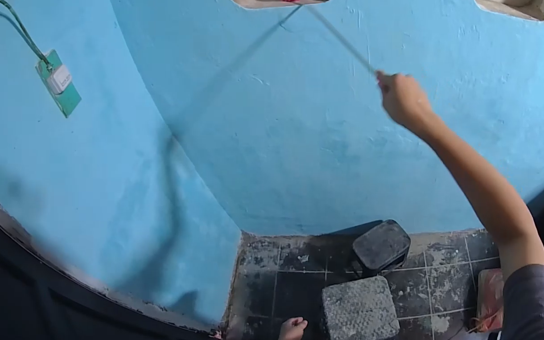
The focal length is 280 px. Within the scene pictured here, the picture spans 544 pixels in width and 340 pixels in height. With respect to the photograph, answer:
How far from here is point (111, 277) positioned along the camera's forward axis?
71.2cm

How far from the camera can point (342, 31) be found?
662mm

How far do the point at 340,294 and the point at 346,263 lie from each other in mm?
560

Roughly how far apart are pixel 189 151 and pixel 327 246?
0.974 meters

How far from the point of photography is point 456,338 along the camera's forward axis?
1018mm

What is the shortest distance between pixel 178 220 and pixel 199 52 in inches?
27.34

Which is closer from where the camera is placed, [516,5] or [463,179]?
[463,179]

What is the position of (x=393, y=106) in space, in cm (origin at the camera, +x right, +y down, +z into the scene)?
(18.6, -9.9, 38.8)

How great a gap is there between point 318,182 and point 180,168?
61.3 centimetres

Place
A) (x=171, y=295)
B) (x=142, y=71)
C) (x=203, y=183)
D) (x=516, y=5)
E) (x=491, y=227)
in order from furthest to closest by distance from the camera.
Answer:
(x=203, y=183), (x=171, y=295), (x=142, y=71), (x=516, y=5), (x=491, y=227)

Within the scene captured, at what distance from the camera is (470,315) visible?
3.492ft

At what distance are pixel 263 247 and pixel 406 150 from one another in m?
1.058

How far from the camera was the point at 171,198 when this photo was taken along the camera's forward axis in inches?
43.15

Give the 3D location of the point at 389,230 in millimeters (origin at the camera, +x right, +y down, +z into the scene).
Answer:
(573, 312, 1262)

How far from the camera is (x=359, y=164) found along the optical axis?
3.557ft

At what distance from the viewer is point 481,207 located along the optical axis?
0.997ft

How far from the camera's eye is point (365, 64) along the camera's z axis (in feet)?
2.379

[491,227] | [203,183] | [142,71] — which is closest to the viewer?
[491,227]

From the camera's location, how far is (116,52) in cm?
76.0

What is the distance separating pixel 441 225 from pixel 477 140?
0.718 m

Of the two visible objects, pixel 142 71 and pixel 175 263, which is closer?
pixel 142 71

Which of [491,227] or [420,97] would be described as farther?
[420,97]

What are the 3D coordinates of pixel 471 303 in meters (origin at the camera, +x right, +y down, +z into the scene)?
(1.072, 0.798, 1.115)
